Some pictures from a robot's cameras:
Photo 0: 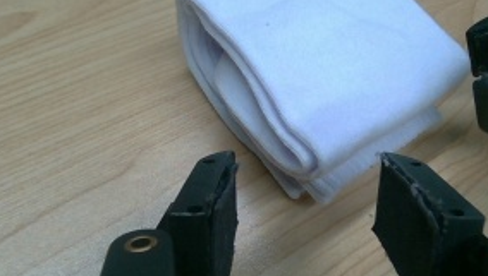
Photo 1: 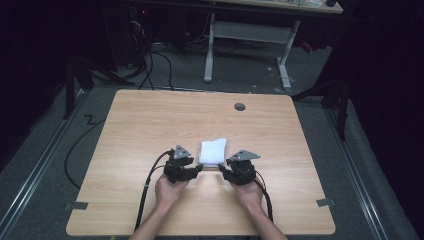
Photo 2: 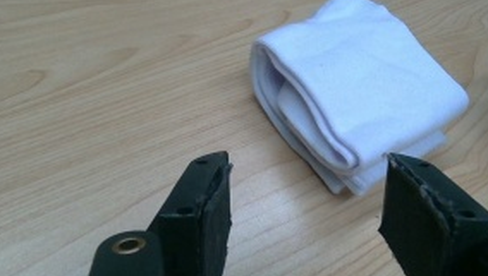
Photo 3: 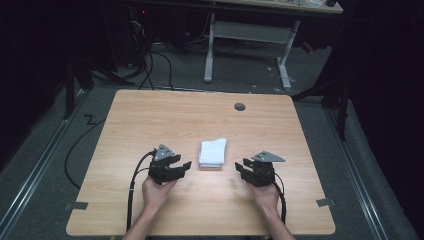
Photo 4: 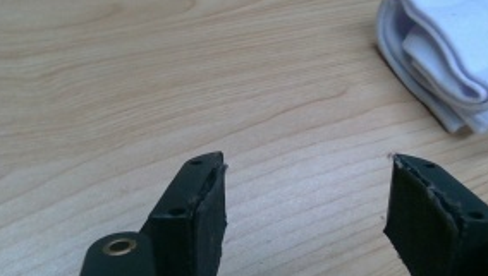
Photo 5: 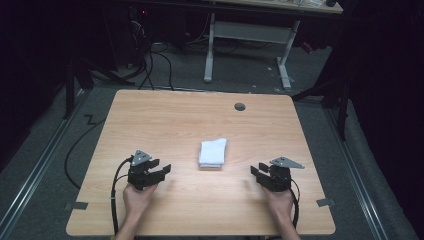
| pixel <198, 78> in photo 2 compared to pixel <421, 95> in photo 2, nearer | pixel <421, 95> in photo 2 |
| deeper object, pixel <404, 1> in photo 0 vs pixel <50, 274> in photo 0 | pixel <404, 1> in photo 0 |
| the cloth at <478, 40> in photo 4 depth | 7 in |
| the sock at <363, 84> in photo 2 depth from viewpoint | 7 in |
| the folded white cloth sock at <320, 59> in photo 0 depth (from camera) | 5 in |
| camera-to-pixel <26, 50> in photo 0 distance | 6 in |
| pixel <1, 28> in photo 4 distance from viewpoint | 7 in |
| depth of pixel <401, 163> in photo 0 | 3 in |
